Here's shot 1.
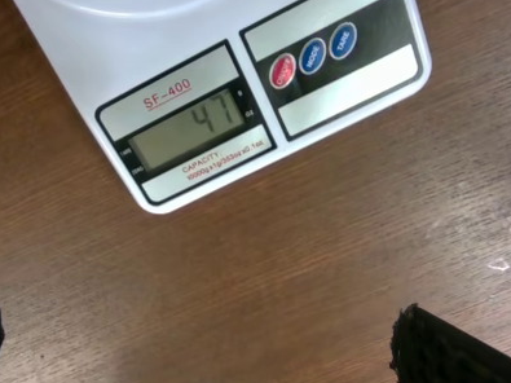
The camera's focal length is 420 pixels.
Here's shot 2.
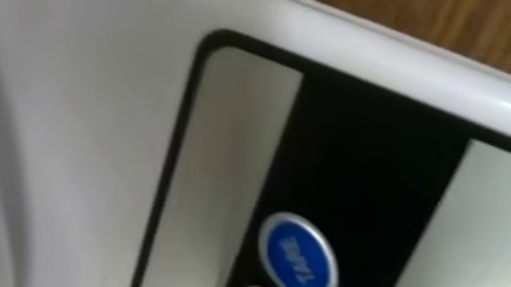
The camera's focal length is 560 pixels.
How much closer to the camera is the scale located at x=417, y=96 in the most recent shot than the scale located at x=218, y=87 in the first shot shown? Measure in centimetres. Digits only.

11.5

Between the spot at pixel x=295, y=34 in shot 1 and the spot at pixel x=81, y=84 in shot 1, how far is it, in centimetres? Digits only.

9.6

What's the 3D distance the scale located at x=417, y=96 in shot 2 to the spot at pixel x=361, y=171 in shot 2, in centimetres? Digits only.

1.3

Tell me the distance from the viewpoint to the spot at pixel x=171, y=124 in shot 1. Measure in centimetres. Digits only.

19.1

